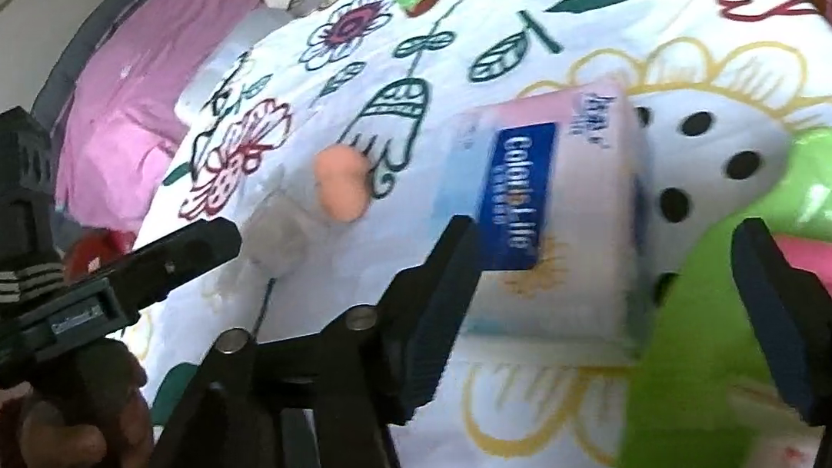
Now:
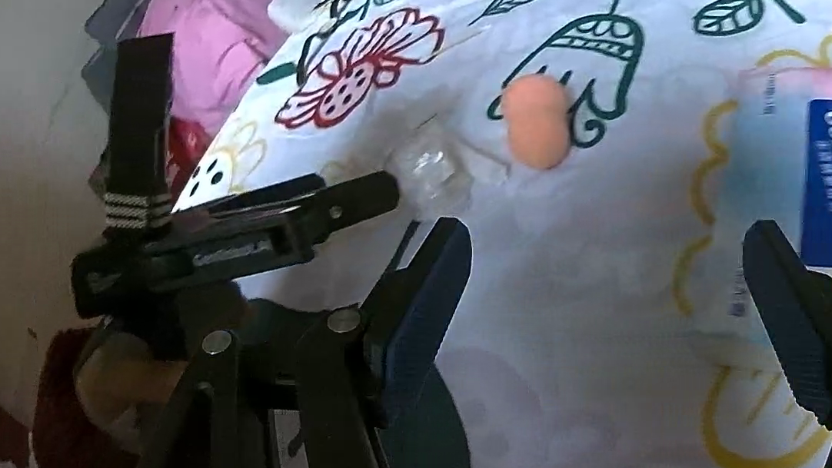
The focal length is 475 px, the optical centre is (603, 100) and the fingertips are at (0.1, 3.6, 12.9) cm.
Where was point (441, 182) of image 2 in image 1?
[276, 244]
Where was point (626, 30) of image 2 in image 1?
[418, 90]
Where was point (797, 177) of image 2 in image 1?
[474, 200]
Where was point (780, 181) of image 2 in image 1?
[463, 205]
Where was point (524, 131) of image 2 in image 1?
[329, 194]
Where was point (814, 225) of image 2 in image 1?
[482, 237]
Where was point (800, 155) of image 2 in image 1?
[480, 180]
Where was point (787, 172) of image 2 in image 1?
[469, 196]
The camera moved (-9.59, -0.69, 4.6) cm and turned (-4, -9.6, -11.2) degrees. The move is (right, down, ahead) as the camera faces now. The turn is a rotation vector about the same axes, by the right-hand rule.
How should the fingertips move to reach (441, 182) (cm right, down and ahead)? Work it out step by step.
In image 1: (276, 244)
Lens distortion: too large to triangulate
Estimated depth ≈ 23.9 cm
Right of the camera ≈ -8.6 cm
Down from the camera ≈ 4.4 cm
From the fingertips = (right, down, depth) - fingertips = (-8.6, 4.4, 23.9) - (0.1, 3.6, 12.9) = (-8.7, 0.8, 11.0) cm
Between the fingers? no
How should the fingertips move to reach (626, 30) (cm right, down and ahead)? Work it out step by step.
In image 1: (418, 90)
Lens distortion: too large to triangulate
Estimated depth ≈ 32.9 cm
Right of the camera = (x - centre x) · depth / focal length = (626 - 603) · 32.9 / 475 = 1.6 cm
Down from the camera = (y - centre y) · depth / focal length = (30 - 100) · 32.9 / 475 = -4.8 cm
From the fingertips = (right, down, depth) - fingertips = (1.6, -4.8, 32.9) - (0.1, 3.6, 12.9) = (1.5, -8.4, 20.0) cm
Between the fingers? no
